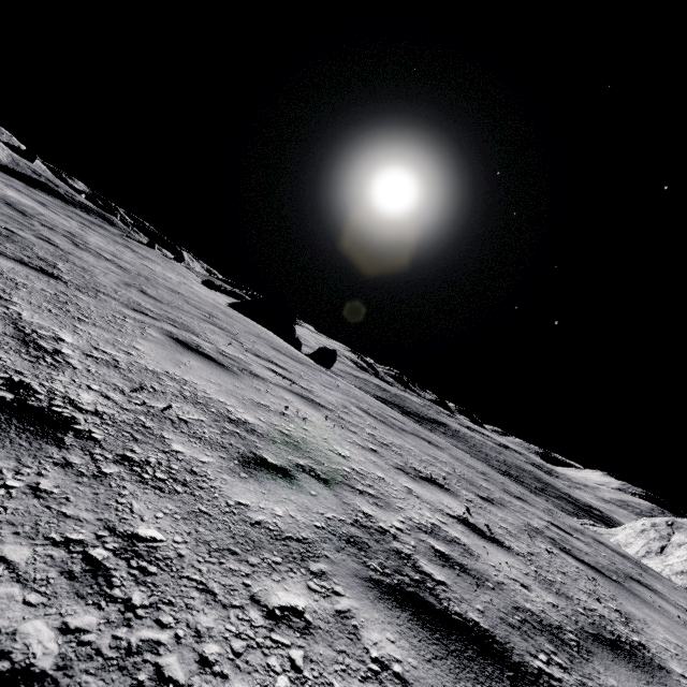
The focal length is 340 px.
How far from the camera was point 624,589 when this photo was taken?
4184 millimetres

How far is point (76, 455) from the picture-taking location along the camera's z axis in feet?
4.80

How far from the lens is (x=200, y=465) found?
1.88 metres

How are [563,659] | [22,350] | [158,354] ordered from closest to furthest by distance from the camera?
[563,659]
[22,350]
[158,354]

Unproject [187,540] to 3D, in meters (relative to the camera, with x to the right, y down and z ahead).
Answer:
(-0.60, 0.75, 1.32)

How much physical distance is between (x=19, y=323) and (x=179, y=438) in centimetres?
163

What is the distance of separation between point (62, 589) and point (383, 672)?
41.1 inches

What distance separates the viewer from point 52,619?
847 millimetres

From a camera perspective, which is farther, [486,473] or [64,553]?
[486,473]

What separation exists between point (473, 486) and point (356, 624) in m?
4.95

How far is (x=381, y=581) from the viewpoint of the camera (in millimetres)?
1692

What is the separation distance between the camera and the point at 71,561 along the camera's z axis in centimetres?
101

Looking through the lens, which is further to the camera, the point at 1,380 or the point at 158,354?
the point at 158,354

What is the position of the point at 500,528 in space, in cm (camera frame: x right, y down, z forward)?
(178, 209, 388)

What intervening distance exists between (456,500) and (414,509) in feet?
4.58

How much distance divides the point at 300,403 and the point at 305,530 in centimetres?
304

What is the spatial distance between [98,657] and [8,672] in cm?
17

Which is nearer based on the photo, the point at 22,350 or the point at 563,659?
the point at 563,659

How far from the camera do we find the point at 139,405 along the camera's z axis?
2213 mm

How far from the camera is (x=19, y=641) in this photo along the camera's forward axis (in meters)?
0.78

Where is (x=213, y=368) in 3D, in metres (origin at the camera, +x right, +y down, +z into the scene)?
(-1.56, 0.30, 4.12)

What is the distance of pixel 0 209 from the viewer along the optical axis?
9.08 meters

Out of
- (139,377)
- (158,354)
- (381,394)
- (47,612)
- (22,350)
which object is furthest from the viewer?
(381,394)
